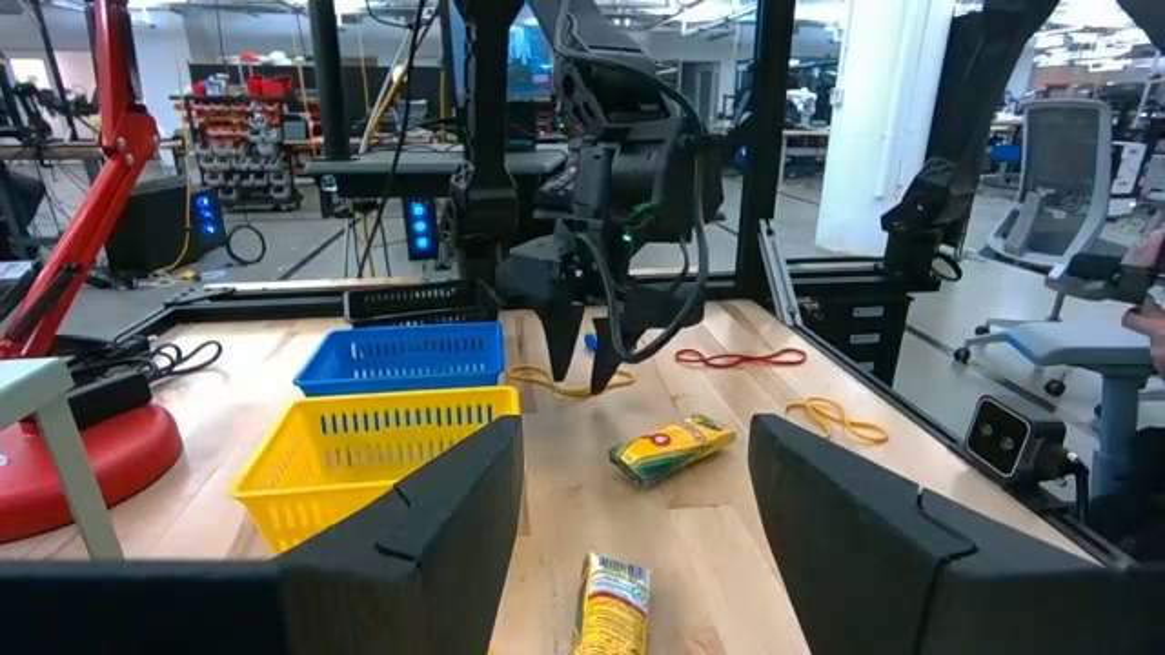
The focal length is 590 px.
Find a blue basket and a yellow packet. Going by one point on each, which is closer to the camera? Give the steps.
Blue basket: at (370, 361), depth ~ 53.1 cm
Yellow packet: at (616, 581), depth ~ 28.7 cm
Compare the depths: 28.7 < 53.1
Answer: yellow packet
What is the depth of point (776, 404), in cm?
51.2
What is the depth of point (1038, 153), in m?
1.96
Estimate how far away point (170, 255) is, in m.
4.48
